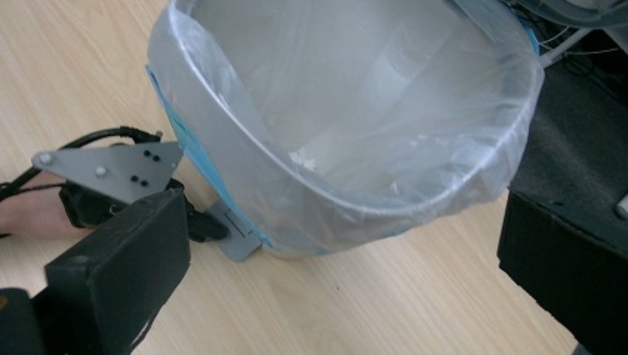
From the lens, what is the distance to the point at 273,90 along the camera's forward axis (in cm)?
32.5

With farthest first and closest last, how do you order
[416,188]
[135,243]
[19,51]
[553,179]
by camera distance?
[553,179], [19,51], [416,188], [135,243]

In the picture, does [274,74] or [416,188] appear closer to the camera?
[416,188]

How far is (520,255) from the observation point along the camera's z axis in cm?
8.0

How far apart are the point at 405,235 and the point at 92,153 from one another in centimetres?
34.1

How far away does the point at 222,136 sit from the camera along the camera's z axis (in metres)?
0.149

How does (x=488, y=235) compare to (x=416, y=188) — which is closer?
(x=416, y=188)

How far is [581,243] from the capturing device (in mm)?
65

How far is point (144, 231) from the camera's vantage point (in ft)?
0.221

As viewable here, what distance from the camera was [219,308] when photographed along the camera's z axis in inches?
12.93

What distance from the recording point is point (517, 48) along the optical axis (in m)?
0.213

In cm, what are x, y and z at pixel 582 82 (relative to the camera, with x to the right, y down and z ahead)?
(128.1, -45.3, 152.0)

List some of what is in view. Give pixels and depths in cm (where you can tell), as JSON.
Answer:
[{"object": "pedal", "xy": [237, 237], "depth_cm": 34.6}, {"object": "small white crumpled scrap", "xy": [304, 157]}]

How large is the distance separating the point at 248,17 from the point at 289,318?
28.8cm

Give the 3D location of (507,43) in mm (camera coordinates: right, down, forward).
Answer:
(131, -90, 216)

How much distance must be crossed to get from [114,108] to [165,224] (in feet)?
1.244

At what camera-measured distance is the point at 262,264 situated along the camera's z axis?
35.5 centimetres

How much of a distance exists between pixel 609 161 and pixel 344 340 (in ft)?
5.309
